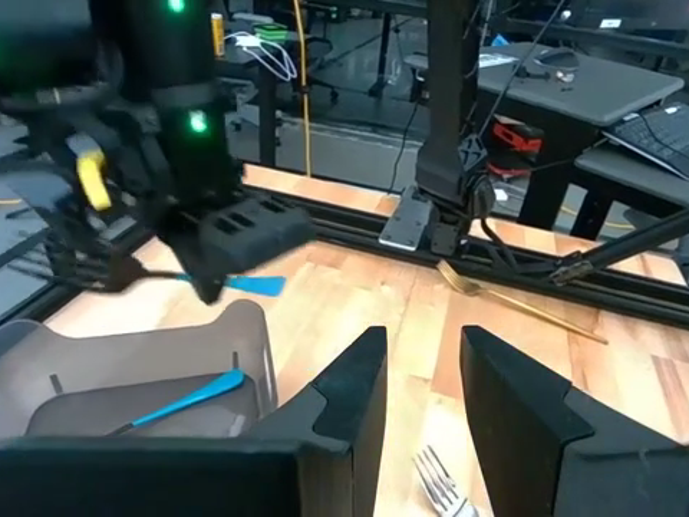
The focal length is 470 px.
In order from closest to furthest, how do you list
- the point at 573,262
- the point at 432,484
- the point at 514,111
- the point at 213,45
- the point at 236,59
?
the point at 213,45 → the point at 432,484 → the point at 573,262 → the point at 514,111 → the point at 236,59

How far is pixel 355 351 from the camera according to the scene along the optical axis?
0.088 m

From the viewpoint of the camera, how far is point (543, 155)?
2.969 ft

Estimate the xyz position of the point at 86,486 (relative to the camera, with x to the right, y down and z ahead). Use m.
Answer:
(-0.020, 0.018, 0.037)

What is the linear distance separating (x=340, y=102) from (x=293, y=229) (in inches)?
137.89

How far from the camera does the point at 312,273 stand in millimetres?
583

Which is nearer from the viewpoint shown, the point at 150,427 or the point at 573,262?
the point at 150,427

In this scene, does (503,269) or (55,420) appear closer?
(55,420)

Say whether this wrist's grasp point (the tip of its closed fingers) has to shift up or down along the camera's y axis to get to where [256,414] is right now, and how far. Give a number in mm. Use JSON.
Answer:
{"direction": "down", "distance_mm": 112}

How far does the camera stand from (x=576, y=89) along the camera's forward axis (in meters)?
0.958

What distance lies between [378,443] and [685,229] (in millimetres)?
557

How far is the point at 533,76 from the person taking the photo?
3.266ft

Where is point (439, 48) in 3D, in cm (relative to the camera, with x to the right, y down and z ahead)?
(9.0, -19.8, 43.2)

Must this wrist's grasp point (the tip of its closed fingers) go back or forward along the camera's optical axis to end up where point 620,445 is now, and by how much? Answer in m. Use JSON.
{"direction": "back", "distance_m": 0.055}

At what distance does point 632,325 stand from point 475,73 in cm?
36.0

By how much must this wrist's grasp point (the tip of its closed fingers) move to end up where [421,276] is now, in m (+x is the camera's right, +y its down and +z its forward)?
(0.082, 0.003, 0.488)

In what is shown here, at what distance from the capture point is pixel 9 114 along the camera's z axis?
0.207 meters

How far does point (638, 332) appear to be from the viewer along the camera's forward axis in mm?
534

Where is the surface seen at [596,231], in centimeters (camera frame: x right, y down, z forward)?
(51.0, -5.4, 90.1)

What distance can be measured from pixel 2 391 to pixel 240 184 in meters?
0.255

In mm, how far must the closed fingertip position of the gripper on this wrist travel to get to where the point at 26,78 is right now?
200

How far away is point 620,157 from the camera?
2.790 feet

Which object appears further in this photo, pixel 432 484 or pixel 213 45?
pixel 432 484

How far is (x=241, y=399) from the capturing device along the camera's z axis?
0.406 m

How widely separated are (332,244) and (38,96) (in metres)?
0.448

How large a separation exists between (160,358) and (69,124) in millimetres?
241

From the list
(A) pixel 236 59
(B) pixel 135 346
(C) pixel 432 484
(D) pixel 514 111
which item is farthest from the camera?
(A) pixel 236 59
